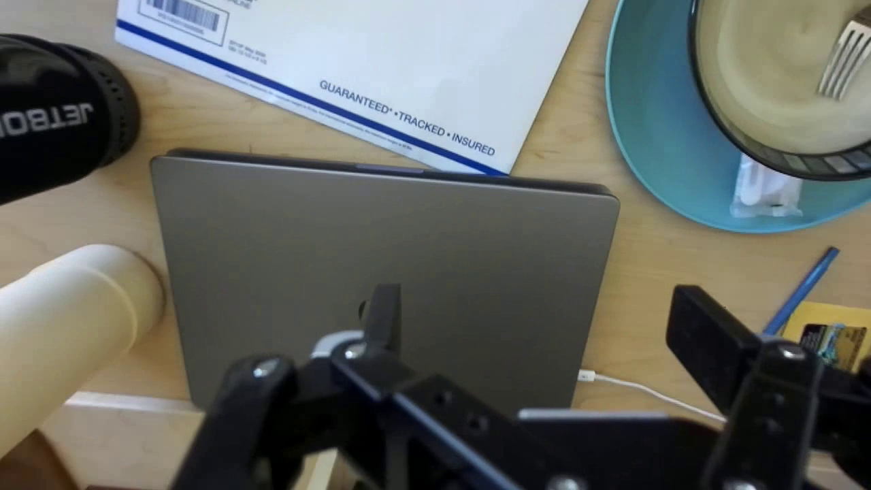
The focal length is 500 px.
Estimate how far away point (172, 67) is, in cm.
38.3
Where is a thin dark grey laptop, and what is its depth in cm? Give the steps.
Location: (291, 232)
Edge pixels: (170, 276), (593, 308)
Apparent size = √((593 − 170)² + (308 − 276)²) = 424 px
True size ≈ 36.2 cm
Depth = focal length × true size / apparent size = 500 × 36.2 / 424 = 42.7 cm
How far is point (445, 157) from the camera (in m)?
0.403
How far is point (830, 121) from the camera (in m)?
0.358
